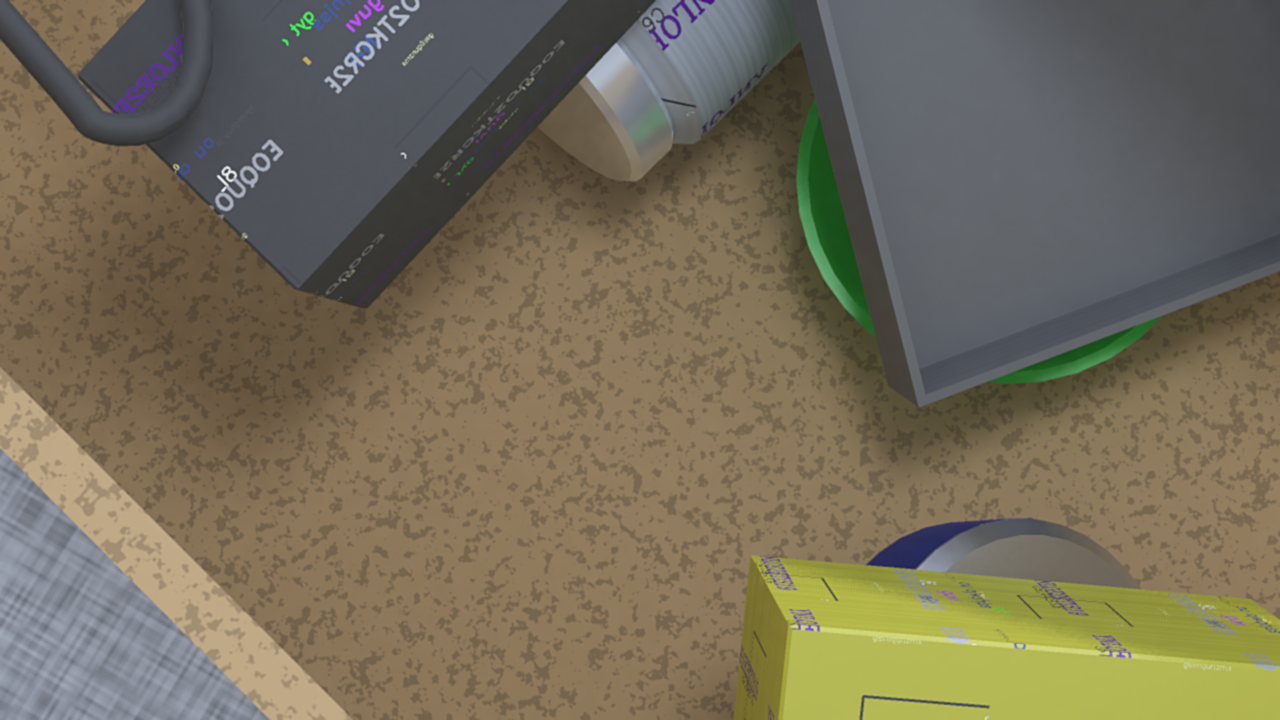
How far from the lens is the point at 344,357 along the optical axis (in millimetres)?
731

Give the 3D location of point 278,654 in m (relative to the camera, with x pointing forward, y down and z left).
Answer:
(0.496, 0.053, 0.065)

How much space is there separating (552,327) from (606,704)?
0.101 m

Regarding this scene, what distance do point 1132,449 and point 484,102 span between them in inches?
8.67

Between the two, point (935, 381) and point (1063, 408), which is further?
point (1063, 408)

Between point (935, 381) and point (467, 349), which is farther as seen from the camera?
point (467, 349)

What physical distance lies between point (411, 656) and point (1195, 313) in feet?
0.744

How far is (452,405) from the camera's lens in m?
0.728

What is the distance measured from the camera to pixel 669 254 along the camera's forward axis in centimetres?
73.8

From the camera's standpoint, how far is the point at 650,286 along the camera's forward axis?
0.736 metres

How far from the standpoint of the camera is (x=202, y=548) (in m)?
0.719

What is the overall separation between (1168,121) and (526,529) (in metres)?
0.195

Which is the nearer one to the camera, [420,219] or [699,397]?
[420,219]

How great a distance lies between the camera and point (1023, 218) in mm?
686

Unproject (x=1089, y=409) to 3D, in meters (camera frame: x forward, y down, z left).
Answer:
(0.729, 0.013, -0.119)

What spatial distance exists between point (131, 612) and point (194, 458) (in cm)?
4.3

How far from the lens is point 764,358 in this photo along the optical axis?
2.400 feet

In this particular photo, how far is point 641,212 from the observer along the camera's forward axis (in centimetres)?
74.0

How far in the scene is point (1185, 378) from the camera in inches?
28.79

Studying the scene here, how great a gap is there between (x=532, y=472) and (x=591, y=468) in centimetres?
1.6

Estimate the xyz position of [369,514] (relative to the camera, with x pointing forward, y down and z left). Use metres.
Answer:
(0.721, 0.040, 0.071)
